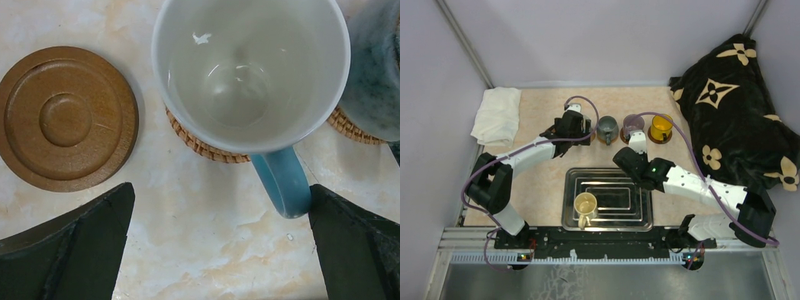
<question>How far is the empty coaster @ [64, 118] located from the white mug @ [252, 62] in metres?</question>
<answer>My estimate is 0.147 m.</answer>
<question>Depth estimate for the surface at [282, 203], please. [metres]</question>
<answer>0.138 m, roughly.</answer>
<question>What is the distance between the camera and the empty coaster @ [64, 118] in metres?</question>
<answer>Roughly 0.233 m from the viewpoint.</answer>
